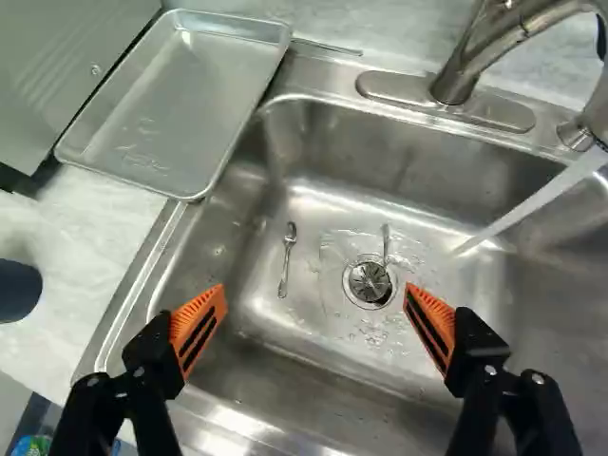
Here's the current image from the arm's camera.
> If the camera were focused on the faucet, would switching to the drain mean focusing farther away?
Yes.
> Which way in the image would the drain need to slide to cover the faucet, right or left?
Right.
> Would an on-camera flash light the faucet more strongly than the drain?
Yes.
> If you stood opposite the camera facing the lens, which side is the faucet on, right or left?
Left.
> Trimming the image from the bottom edge upward, which of the drain or the faucet stays visible longer?
The faucet.
> In a per-half count of items, which half's total, left or right, does the metal tray @ (x=159, y=128) not add to?
Right.
